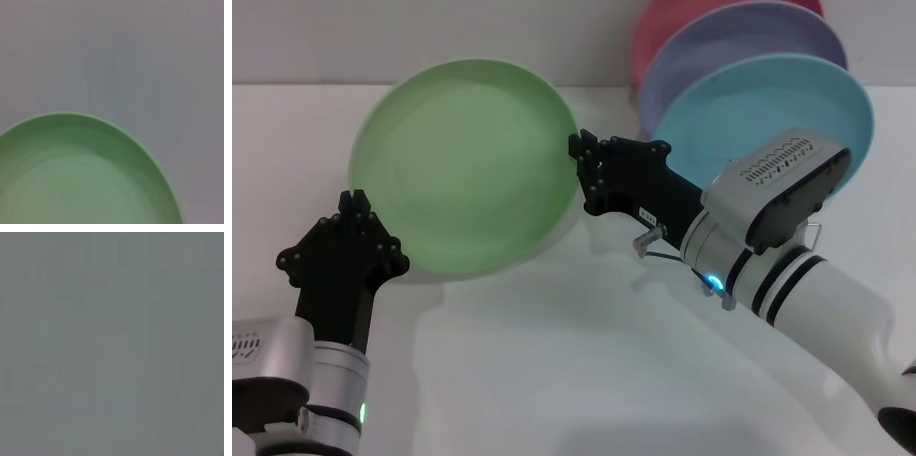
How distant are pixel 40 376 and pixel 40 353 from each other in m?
0.018

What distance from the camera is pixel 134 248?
1.529 ft

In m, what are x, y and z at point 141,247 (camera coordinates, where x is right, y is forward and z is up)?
(0.023, 0.466, 0.075)

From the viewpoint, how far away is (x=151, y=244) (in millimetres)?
467

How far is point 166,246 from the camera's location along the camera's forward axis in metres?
0.468

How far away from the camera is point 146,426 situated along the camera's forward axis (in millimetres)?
479

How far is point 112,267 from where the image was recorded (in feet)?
1.529

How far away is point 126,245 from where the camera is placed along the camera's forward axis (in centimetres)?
46.5

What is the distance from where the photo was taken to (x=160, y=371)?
475mm

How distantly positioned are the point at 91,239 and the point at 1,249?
7.1 cm

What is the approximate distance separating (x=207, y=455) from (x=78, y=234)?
20.0 cm

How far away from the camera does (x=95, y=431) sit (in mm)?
476

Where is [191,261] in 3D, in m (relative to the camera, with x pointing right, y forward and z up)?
(0.061, 0.470, 0.064)

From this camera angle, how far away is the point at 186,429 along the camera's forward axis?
481 millimetres

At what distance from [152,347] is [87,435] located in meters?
0.087

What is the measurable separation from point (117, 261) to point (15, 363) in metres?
0.113

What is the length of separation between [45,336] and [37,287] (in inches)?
1.54

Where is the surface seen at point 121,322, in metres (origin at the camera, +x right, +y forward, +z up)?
(0.007, 0.470, 0.017)
